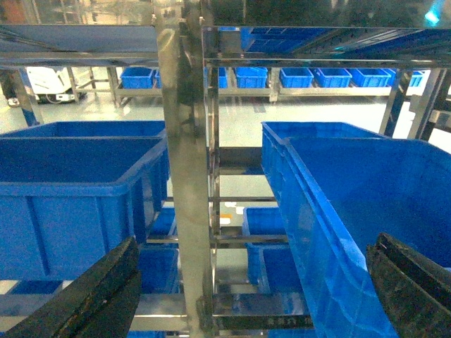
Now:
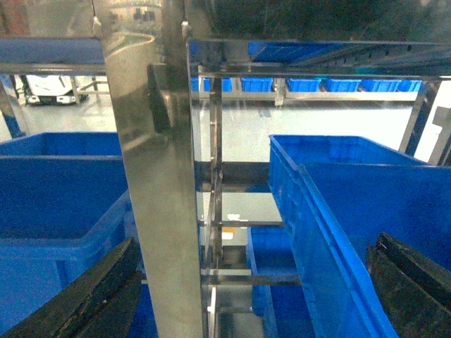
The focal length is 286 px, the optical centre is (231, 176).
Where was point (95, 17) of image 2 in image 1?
[153, 14]
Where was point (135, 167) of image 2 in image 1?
[169, 103]
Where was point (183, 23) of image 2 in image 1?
[200, 17]
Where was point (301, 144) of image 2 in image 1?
[291, 130]
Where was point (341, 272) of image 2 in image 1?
[310, 205]
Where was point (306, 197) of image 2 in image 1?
[289, 162]
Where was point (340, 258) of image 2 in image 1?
[310, 196]
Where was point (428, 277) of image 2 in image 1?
on the gripper
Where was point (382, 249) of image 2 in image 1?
on the gripper
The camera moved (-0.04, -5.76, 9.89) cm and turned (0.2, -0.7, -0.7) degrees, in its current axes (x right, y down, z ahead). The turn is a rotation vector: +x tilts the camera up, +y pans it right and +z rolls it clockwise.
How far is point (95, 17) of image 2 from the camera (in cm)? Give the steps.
In image 1: (153, 14)
Lens distortion: small
Corrected for the turn = (153, 14) rotated by (-0.2, 0.7, 0.7) degrees = (159, 15)
Shift in x = 159 - 95 = 64 px
Pixels from centre = 159 - 231 = -72 px
Depth = (focal length × move right - pixels from centre × move ahead) / shift = (286 × (-0.04) - (-72) × 9.89) / 64 = (-11.44 - (-712.08)) / 64 = 700.64 / 64 = 10.9 cm
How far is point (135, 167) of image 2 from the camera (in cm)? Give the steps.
In image 1: (169, 103)
Lens distortion: small
Corrected for the turn = (169, 103) rotated by (-0.2, 0.7, 0.7) degrees = (174, 104)
Shift in y = 104 - 167 = -63 px
Pixels from centre = 104 - 176 = -72 px
Depth = (focal length × move down - pixels from centre × move ahead) / shift = (286 × (-5.76) - (-72) × 9.89) / (-63) = (-1647.36 - (-712.08)) / (-63) = -935.28 / (-63) = 14.8 cm
